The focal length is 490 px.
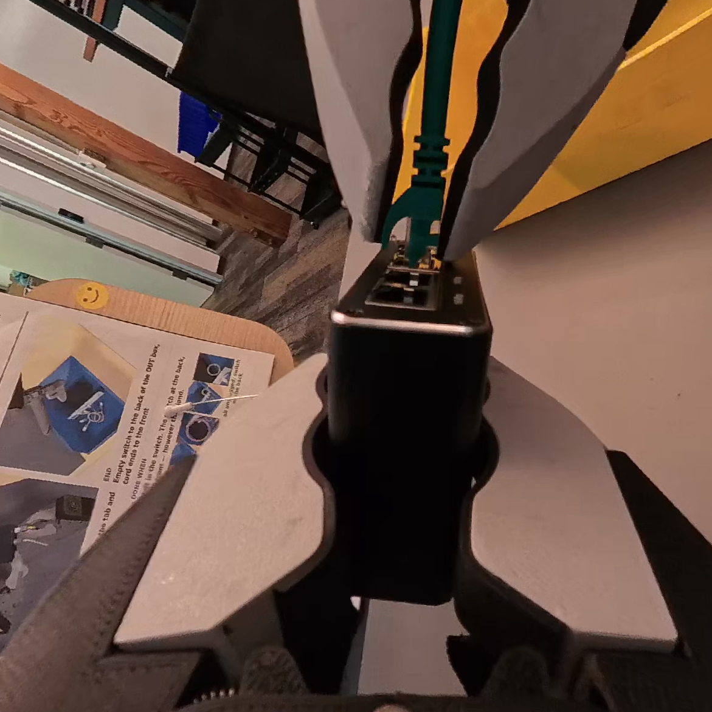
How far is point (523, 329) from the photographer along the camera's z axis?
0.418 m

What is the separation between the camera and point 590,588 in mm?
62

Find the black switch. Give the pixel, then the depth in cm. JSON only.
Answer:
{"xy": [405, 462], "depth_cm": 8.8}

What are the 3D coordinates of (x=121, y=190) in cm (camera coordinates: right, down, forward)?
(-198.7, -140.7, 464.3)

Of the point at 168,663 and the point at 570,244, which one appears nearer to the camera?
the point at 168,663

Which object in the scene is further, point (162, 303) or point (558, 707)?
point (162, 303)

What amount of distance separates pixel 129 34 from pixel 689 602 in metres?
6.004

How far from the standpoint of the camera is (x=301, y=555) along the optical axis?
0.236ft

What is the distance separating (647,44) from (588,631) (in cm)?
50.0

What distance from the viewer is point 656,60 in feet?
0.904

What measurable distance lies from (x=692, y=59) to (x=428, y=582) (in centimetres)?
32.8

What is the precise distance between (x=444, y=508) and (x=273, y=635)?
39 millimetres

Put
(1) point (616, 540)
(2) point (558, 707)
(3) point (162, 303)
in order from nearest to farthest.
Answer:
1. (2) point (558, 707)
2. (1) point (616, 540)
3. (3) point (162, 303)

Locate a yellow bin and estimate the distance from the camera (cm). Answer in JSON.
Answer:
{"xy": [677, 76], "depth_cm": 28.4}

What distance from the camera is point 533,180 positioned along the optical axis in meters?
0.113

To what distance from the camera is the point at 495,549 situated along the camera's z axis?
70 millimetres

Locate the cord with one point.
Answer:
[435,95]

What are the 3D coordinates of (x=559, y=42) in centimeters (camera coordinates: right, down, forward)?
(4.2, -6.2, 10.0)

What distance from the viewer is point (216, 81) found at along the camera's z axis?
3.067ft

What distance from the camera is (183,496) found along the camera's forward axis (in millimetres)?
86
